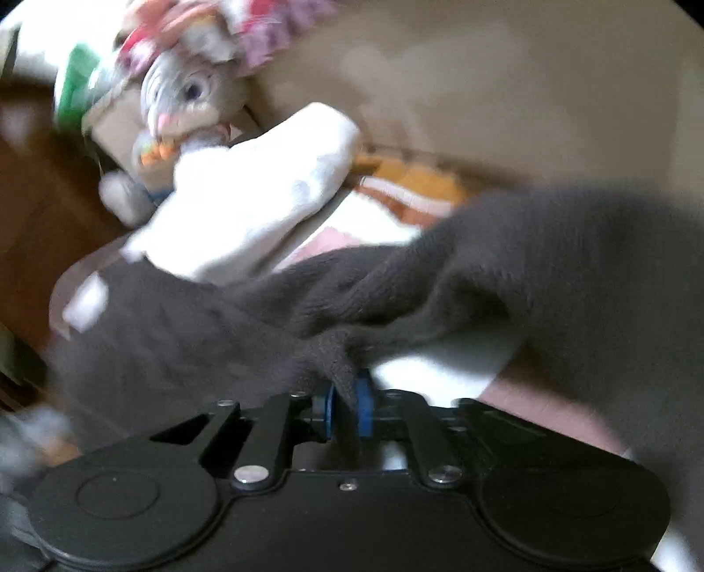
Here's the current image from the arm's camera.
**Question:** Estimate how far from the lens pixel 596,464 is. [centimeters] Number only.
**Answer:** 5.1

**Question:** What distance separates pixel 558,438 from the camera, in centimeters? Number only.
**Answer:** 6.3

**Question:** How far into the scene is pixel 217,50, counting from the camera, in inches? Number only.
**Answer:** 13.1

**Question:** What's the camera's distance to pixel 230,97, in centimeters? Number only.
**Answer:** 45.8

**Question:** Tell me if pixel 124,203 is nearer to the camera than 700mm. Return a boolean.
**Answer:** true

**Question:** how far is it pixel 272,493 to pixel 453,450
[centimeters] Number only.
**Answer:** 4.0

